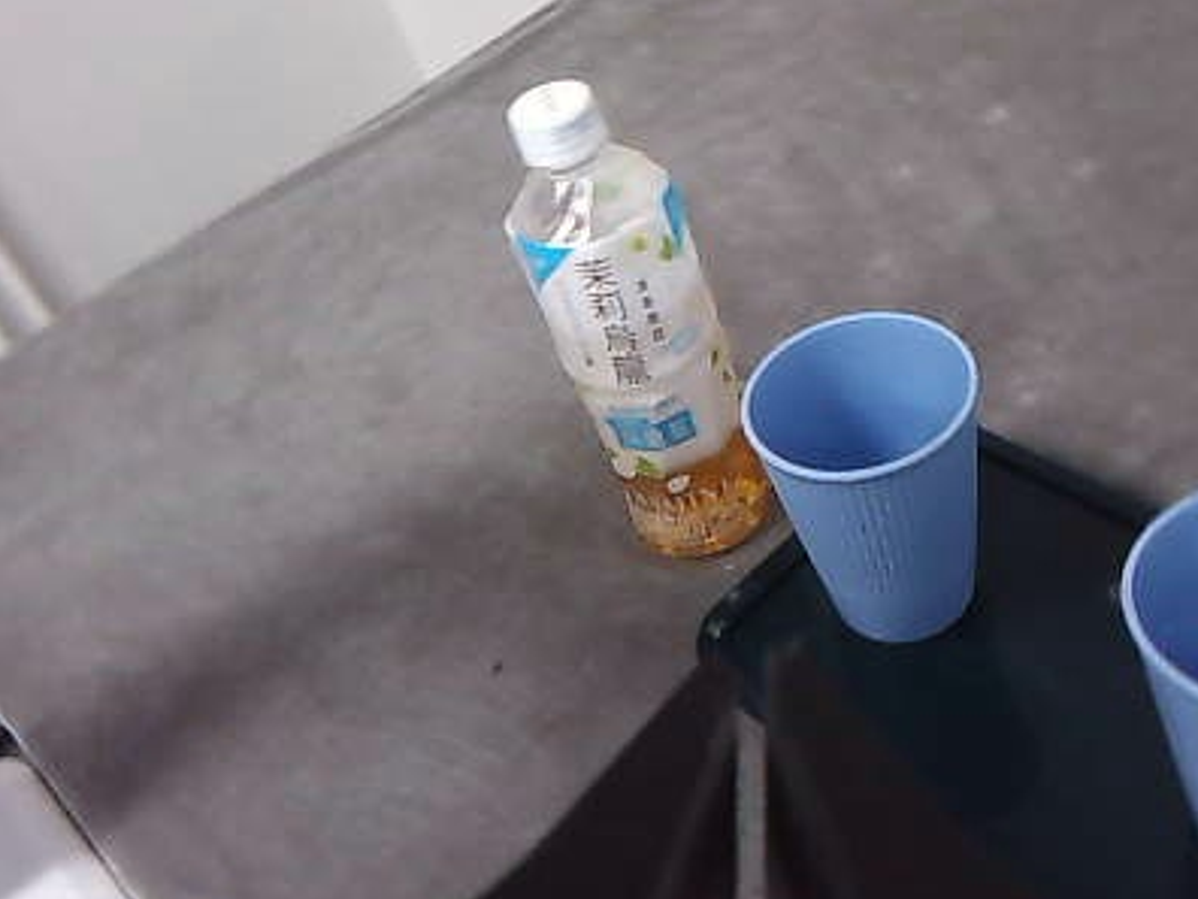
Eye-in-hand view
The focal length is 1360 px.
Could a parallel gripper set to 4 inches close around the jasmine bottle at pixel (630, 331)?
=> Yep.
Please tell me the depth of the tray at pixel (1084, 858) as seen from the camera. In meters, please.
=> It's roughly 0.440 meters from the lens.
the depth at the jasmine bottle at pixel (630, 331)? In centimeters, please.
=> Somewhere near 50.0 centimeters.
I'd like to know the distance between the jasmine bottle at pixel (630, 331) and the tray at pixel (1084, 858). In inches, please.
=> Straight line: 9.3 inches.
